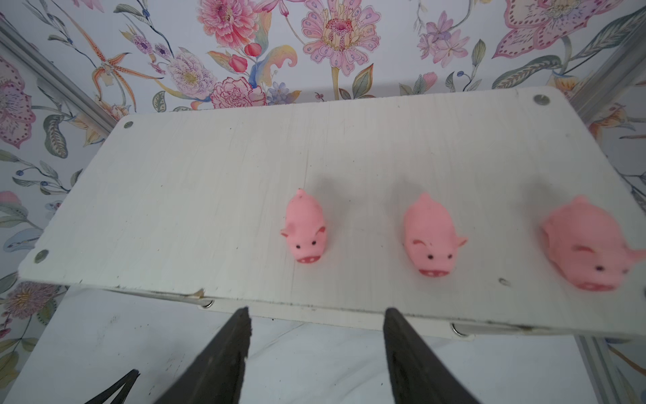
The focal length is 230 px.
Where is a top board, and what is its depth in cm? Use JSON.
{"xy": [169, 219], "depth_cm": 21.0}
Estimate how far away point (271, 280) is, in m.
0.169
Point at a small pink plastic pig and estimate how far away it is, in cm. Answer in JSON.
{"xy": [303, 230], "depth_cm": 15.6}
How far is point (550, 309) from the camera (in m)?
0.134
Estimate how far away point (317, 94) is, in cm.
55.6
